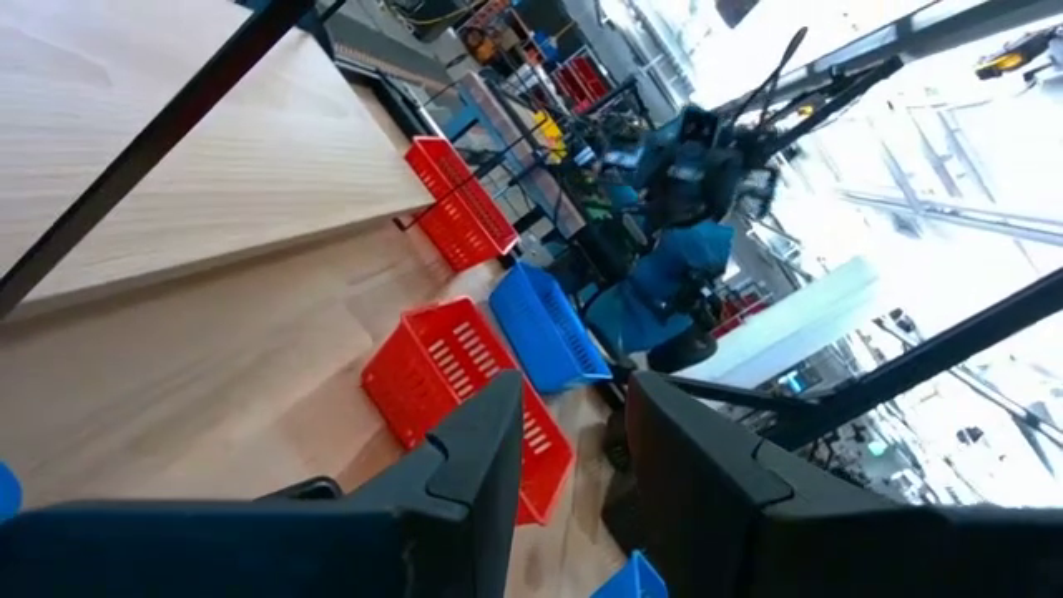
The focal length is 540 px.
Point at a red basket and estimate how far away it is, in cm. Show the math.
Location: (467, 226)
Opposite edges: (410, 149), (490, 258)
Apparent size = sqrt((490 - 410)^2 + (258 - 149)^2) = 135 px
Actual size ≈ 14.3 cm
Distance from the camera = focal length * actual size / apparent size = 540 * 14.3 / 135 = 57.2 cm
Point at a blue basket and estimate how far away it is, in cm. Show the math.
Location: (558, 356)
Opposite edges: (510, 273), (575, 384)
Apparent size = sqrt((575 - 510)^2 + (384 - 273)^2) = 129 px
Actual size ≈ 14.8 cm
Distance from the camera = focal length * actual size / apparent size = 540 * 14.8 / 129 = 62.0 cm
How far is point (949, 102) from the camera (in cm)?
287.8
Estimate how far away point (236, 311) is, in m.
0.30
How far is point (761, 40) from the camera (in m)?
3.00
